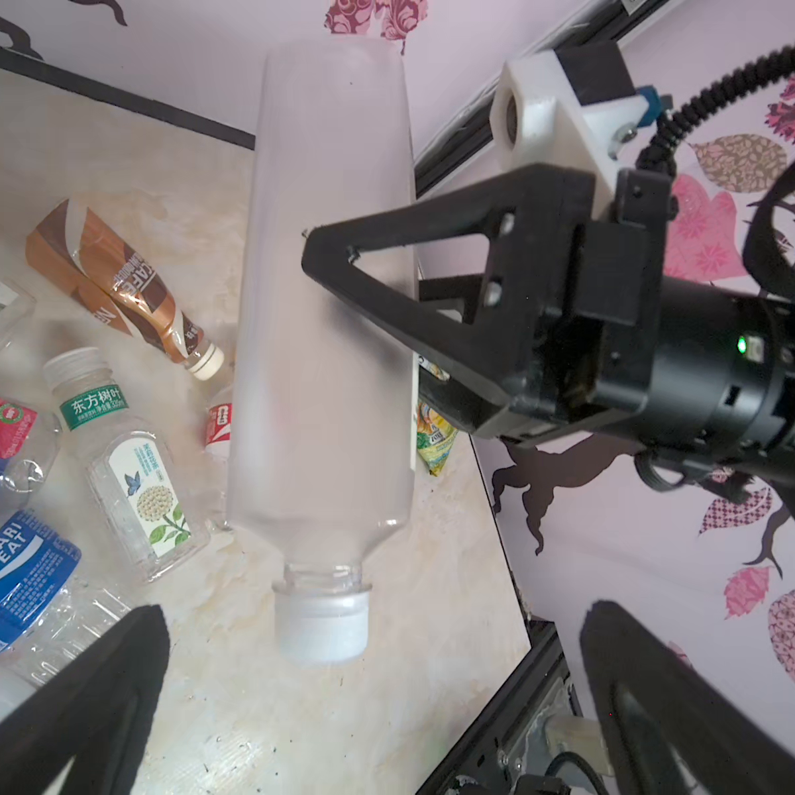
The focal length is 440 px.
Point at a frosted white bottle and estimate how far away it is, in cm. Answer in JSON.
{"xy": [320, 345], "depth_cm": 14.5}
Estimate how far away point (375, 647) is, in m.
0.470
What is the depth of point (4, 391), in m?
0.317
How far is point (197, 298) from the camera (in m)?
0.445
